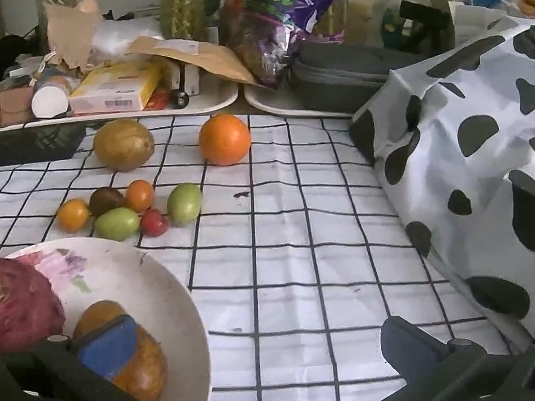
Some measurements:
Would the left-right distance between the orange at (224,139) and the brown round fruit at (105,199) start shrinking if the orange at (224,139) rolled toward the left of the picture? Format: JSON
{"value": "yes"}
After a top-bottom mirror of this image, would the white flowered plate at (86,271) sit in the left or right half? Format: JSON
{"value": "left"}
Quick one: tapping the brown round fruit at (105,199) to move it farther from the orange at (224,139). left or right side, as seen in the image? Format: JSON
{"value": "right"}
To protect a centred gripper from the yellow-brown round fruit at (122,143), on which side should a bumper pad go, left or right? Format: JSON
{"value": "left"}
